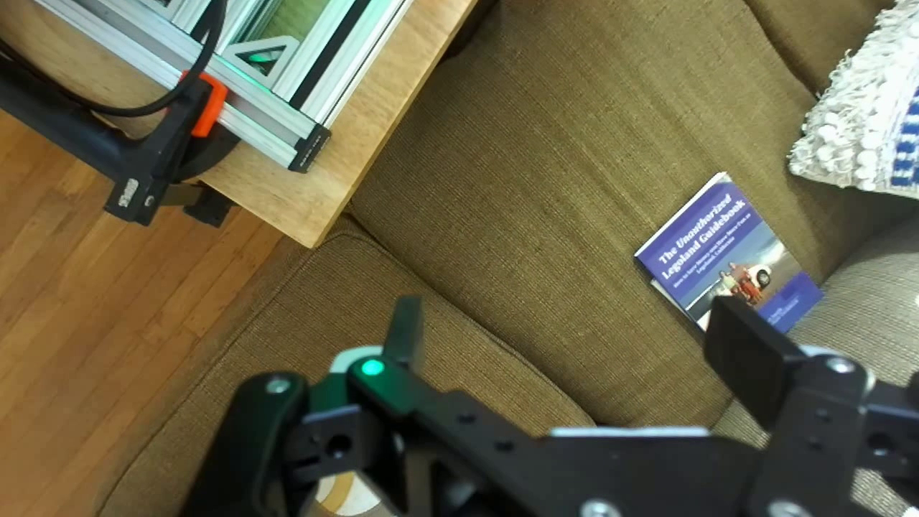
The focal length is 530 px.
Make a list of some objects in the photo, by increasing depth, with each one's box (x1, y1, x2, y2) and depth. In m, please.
1. black orange clamp: [0, 59, 239, 226]; 0.335 m
2. white fringed pillow: [789, 0, 919, 199]; 0.622 m
3. gray cushion: [714, 218, 919, 517]; 0.644 m
4. purple book: [635, 172, 822, 332]; 0.684 m

